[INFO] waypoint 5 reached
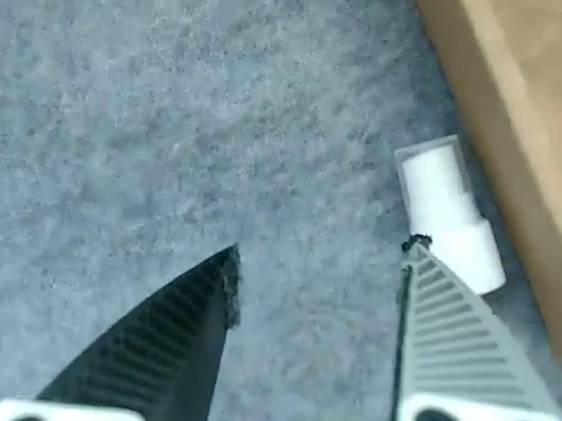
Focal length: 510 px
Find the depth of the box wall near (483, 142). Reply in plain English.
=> The depth of the box wall near (483, 142) is 13.6 centimeters.
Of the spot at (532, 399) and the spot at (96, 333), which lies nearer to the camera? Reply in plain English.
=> Between the spot at (532, 399) and the spot at (96, 333), the one that comes first in depth is the spot at (532, 399).
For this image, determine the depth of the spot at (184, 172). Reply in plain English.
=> The depth at the spot at (184, 172) is 15.7 centimeters.
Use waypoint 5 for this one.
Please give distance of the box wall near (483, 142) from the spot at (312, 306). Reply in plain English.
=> The Euclidean distance from the box wall near (483, 142) to the spot at (312, 306) measures 6.8 centimeters.
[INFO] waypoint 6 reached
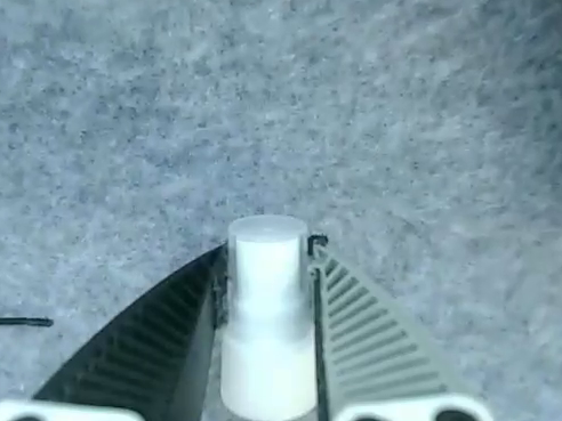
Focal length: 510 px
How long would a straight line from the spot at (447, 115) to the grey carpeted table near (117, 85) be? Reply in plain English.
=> The straight-line distance between the spot at (447, 115) and the grey carpeted table near (117, 85) is 8.1 centimeters.
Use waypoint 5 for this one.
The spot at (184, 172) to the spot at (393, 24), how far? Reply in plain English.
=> Between the spot at (184, 172) and the spot at (393, 24), the distance is 7.5 centimeters.
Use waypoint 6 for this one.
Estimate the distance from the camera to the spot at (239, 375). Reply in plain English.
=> The camera sees the spot at (239, 375) at a depth of 12.9 centimeters.
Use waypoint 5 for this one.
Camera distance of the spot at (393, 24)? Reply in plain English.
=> The distance from the camera to the spot at (393, 24) is 14.6 centimeters.
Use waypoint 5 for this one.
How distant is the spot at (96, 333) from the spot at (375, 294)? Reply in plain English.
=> The spot at (375, 294) and the spot at (96, 333) are 9.0 centimeters apart.
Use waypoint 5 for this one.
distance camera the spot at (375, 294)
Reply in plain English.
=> The distance from the camera to the spot at (375, 294) is 16.0 centimeters.
